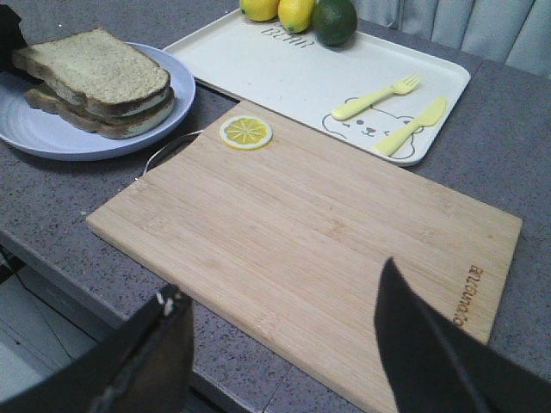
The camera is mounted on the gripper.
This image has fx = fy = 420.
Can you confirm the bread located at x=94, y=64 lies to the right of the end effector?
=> nope
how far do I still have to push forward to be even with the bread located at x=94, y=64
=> Approx. 38.6 centimeters.
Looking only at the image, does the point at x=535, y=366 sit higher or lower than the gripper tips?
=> In the image, the point at x=535, y=366 appears lower than the gripper tips.
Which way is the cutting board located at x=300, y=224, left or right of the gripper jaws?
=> Confirmed: right.
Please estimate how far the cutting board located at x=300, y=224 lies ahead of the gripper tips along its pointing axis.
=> I'd say 25.3 centimeters.
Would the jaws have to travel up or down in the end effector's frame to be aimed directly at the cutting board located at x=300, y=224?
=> Shift down.
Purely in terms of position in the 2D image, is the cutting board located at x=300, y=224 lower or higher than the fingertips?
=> In the 2D image, the cutting board located at x=300, y=224 appears higher than the fingertips.
